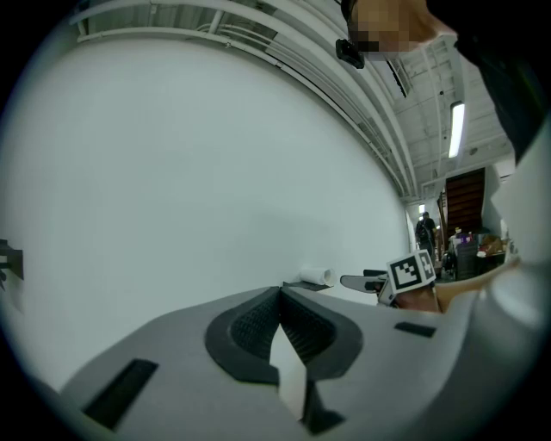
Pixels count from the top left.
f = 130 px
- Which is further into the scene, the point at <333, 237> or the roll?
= point at <333, 237>
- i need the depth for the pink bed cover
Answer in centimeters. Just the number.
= Not found
